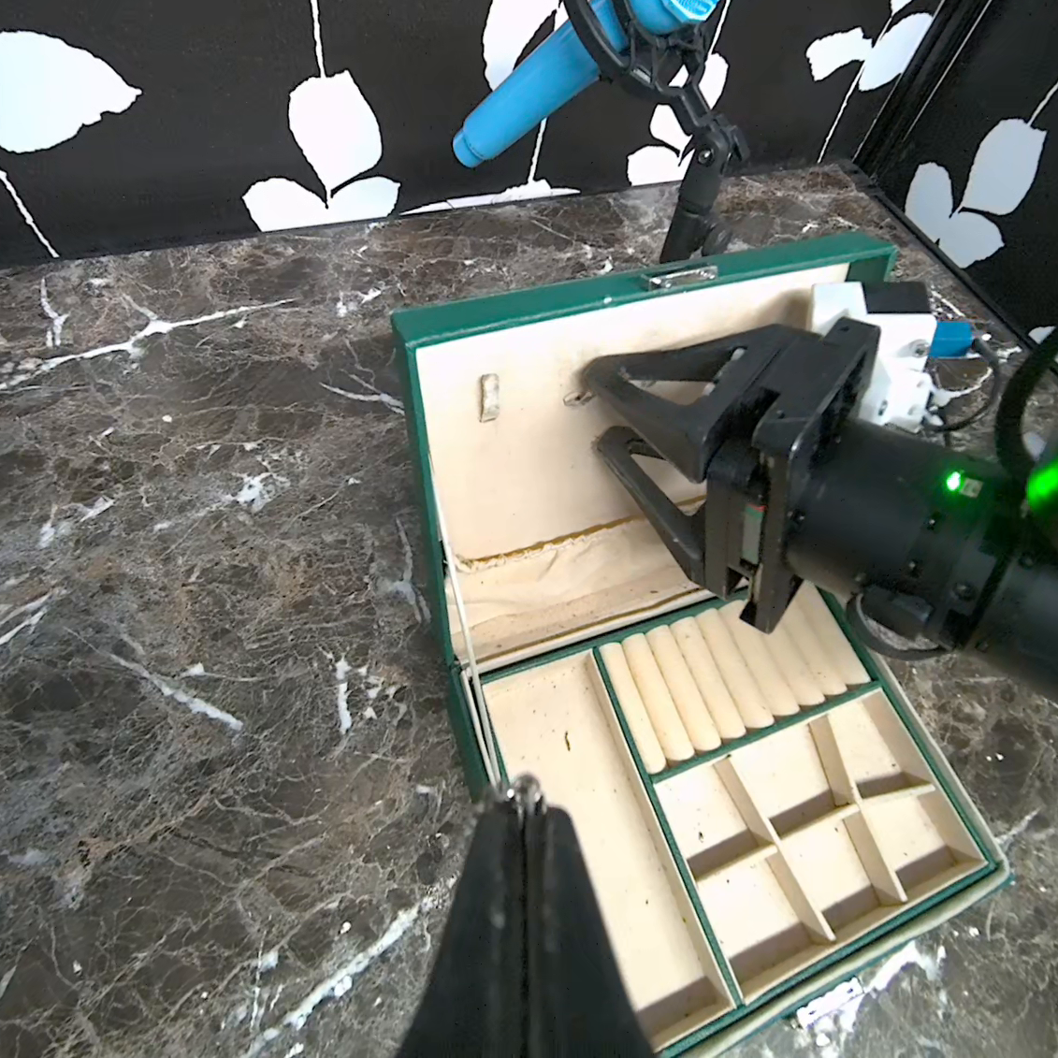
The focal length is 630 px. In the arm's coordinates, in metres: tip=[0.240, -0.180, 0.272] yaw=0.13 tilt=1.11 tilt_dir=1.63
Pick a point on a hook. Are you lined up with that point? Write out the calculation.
Hook: pixel (488, 397)
Going straight down, the gripper lands at: (446, 930)
Error right in the picture ≈ -0.003 m
Error up in the picture ≈ 0.161 m
Picture right, in the arm's axes = (cos(yaw), sin(yaw)) = (cos(0.13), sin(0.13)) = (0.992, 0.130)
Picture up, in the arm's axes = (-sin(yaw), cos(yaw)) = (-0.130, 0.992)
Move = error right * picture right + error up * picture up = -0.003 * (0.992, 0.130) + 0.161 * (-0.130, 0.992) = (-0.024, 0.159) m
Goal = tip + move = (0.240, -0.180) + (-0.024, 0.159) = (0.216, -0.021) m
Length of the move = sqrt((-0.024)^2 + 0.159^2) = 0.161 m
Lined up (within 0.02 m)? 0.161 >= 0.02, so no
